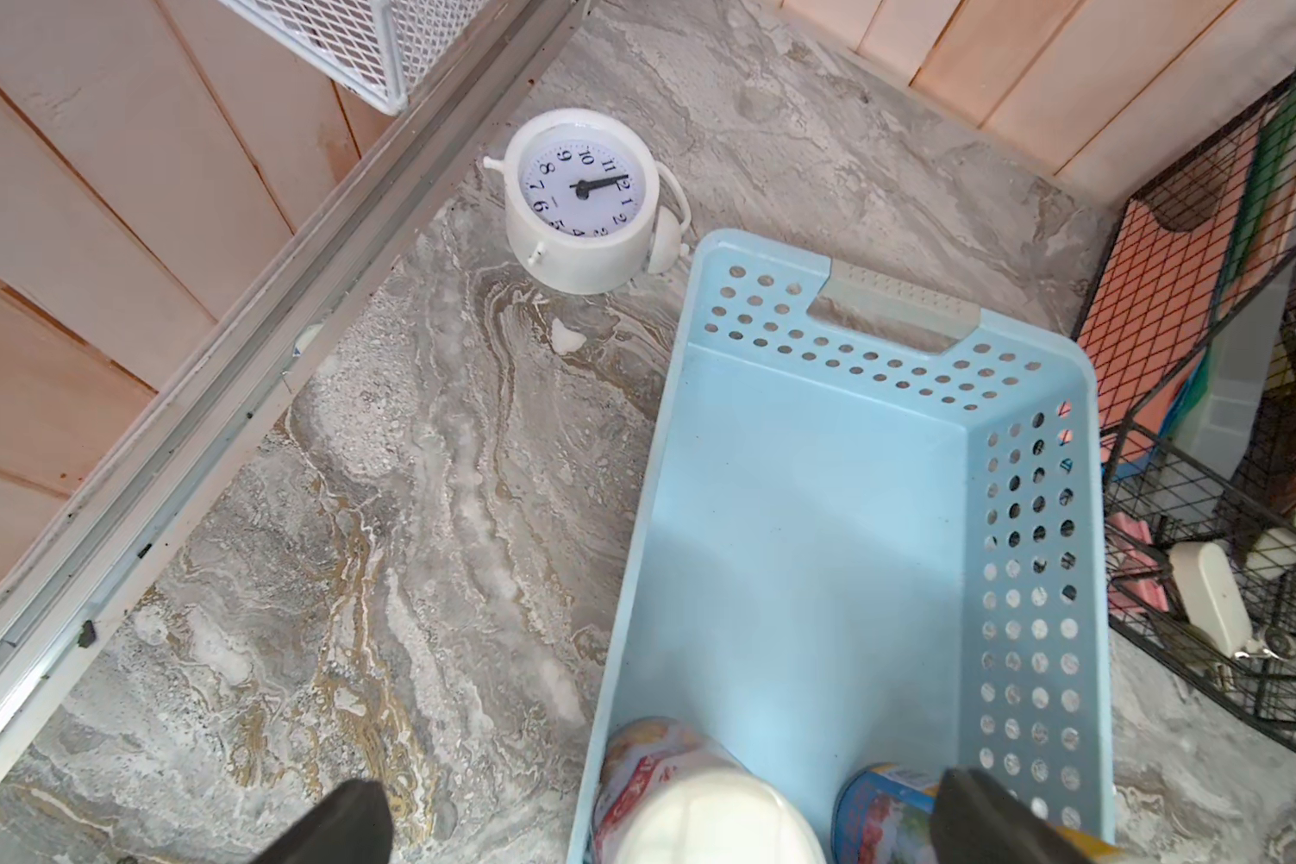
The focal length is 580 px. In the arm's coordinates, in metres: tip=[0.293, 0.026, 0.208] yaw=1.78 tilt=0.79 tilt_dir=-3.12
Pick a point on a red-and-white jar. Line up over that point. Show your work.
Red-and-white jar: pixel (710, 849)
Where the gripper would land: (600, 724)
Offset right in the picture ≈ 0.028 m
Offset up in the picture ≈ -0.027 m
Picture right, in the arm's axes = (cos(yaw), sin(yaw)) = (cos(1.78), sin(1.78)) = (-0.208, 0.978)
Picture up, in the arm's axes = (-sin(yaw), cos(yaw)) = (-0.978, -0.208)
Move = offset right × picture right + offset up × picture up = 0.028 × (-0.208, 0.978) + (-0.027) × (-0.978, -0.208) = (0.021, 0.033) m
Target = tip + move = (0.293, 0.026) + (0.021, 0.033) = (0.314, 0.059) m
Distance to move = √(0.021² + 0.033²) = 0.039 m
Lined up before moving (within 0.02 m)? 0.039 ≥ 0.02, so no
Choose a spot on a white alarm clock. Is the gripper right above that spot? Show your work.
White alarm clock: pixel (579, 196)
Where the gripper would land: (600, 724)
Offset right in the picture ≈ -0.014 m
Offset up in the picture ≈ 0.253 m
Picture right, in the arm's axes = (cos(yaw), sin(yaw)) = (cos(1.78), sin(1.78)) = (-0.208, 0.978)
Picture up, in the arm's axes = (-sin(yaw), cos(yaw)) = (-0.978, -0.208)
Move = offset right × picture right + offset up × picture up = -0.014 × (-0.208, 0.978) + 0.253 × (-0.978, -0.208) = (-0.245, -0.066) m
Target = tip + move = (0.293, 0.026) + (-0.245, -0.066) = (0.048, -0.040) m
Distance to move = √((-0.245)² + (-0.066)²) = 0.254 m
Lined up (within 0.02 m)? 0.254 ≥ 0.02, so no
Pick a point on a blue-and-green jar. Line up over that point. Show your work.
Blue-and-green jar: pixel (893, 842)
Where the gripper would land: (600, 724)
Offset right in the picture ≈ 0.126 m
Offset up in the picture ≈ -0.047 m
Picture right, in the arm's axes = (cos(yaw), sin(yaw)) = (cos(1.78), sin(1.78)) = (-0.208, 0.978)
Picture up, in the arm's axes = (-sin(yaw), cos(yaw)) = (-0.978, -0.208)
Move = offset right × picture right + offset up × picture up = 0.126 × (-0.208, 0.978) + (-0.047) × (-0.978, -0.208) = (0.020, 0.133) m
Target = tip + move = (0.293, 0.026) + (0.020, 0.133) = (0.313, 0.159) m
Distance to move = √(0.020² + 0.133²) = 0.134 m
Lined up before moving (within 0.02 m)? 0.134 ≥ 0.02, so no
